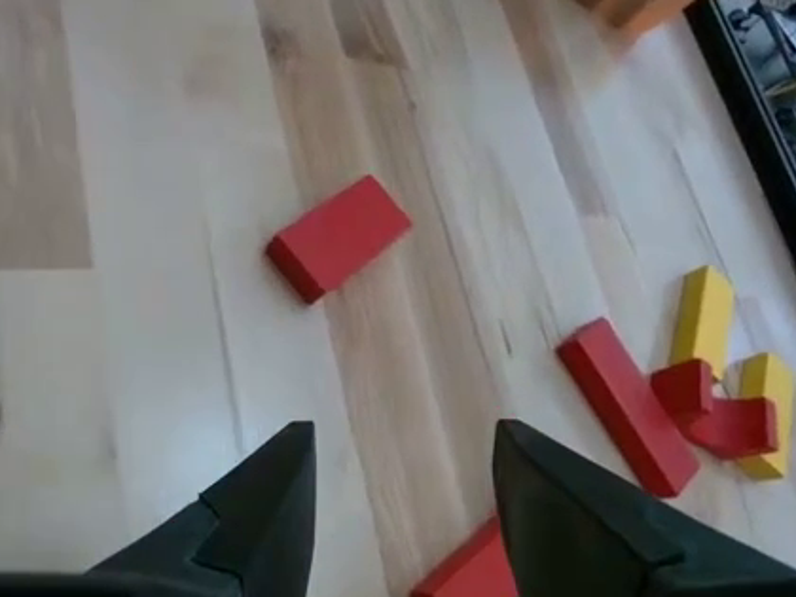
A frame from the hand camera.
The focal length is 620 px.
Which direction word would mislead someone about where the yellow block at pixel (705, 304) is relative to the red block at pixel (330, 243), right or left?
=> left
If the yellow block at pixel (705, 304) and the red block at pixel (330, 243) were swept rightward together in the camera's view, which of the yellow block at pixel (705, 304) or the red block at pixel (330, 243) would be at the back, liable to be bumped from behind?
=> the red block
